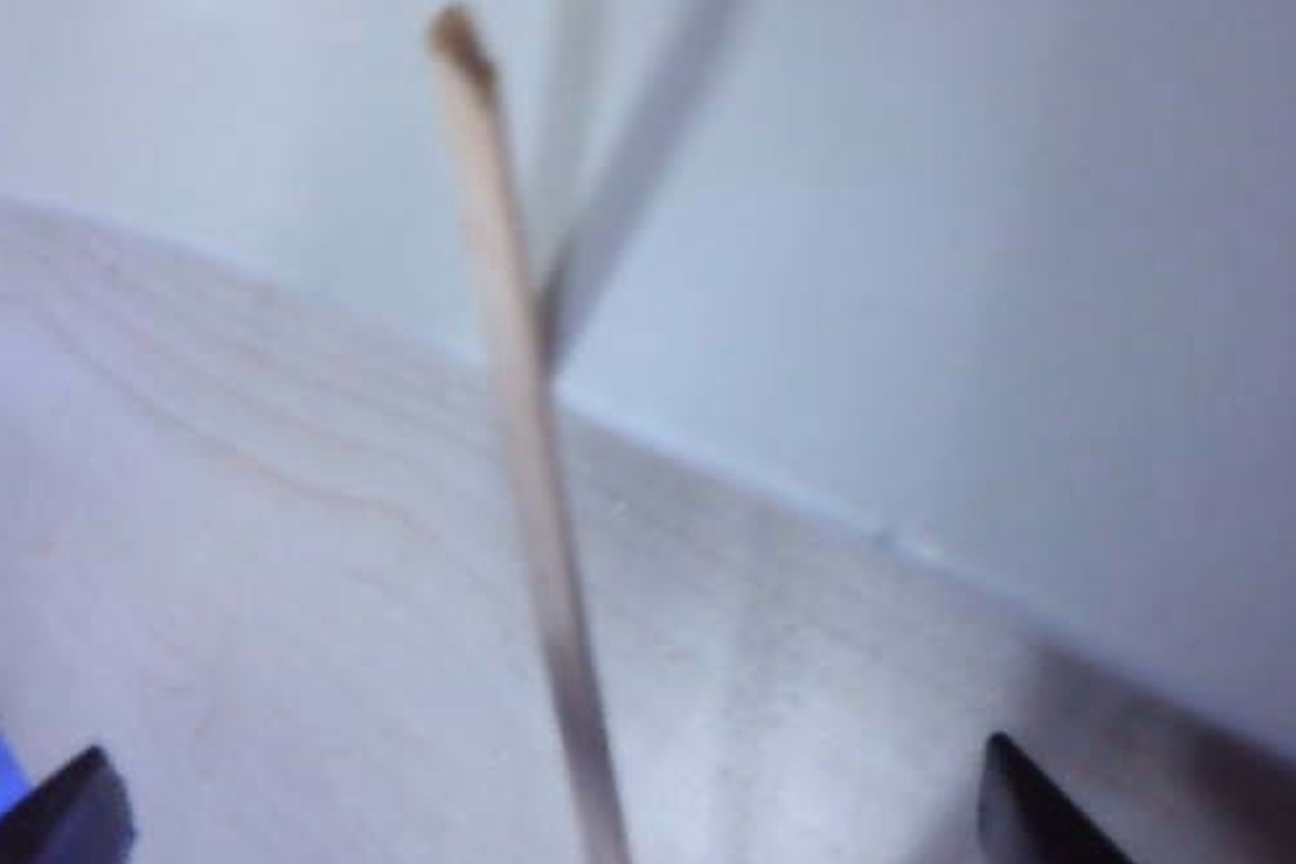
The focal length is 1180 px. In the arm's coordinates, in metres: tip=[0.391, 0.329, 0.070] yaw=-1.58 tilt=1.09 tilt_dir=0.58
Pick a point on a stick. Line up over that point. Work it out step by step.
Stick: pixel (464, 76)
Going straight down, the gripper lands at: (897, 727)
Offset right in the image ≈ 0.003 m
Offset up in the image ≈ 0.053 m
Image right, in the arm's axes = (cos(yaw), sin(yaw)) = (cos(-1.58), sin(-1.58)) = (-0.009, -1.000)
Image up, in the arm's axes = (-sin(yaw), cos(yaw)) = (1.000, -0.009)
Move = offset right · image right + offset up · image up = 0.003 · (-0.009, -1.000) + 0.053 · (1.000, -0.009) = (0.053, -0.003) m
New position = tip + move = (0.391, 0.329) + (0.053, -0.003) = (0.444, 0.326) m
Distance to move = √(0.053² + (-0.003)²) = 0.053 m
Lined up before the move (within 0.02 m)? 0.053 ≥ 0.02, so no
